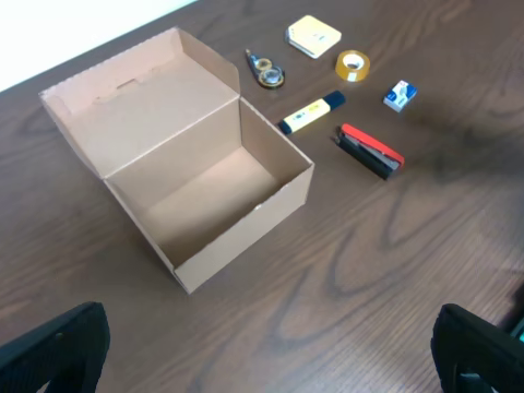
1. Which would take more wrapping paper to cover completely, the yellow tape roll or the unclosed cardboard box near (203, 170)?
The unclosed cardboard box
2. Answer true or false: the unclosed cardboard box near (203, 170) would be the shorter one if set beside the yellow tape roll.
False
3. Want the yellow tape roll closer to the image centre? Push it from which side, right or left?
Right
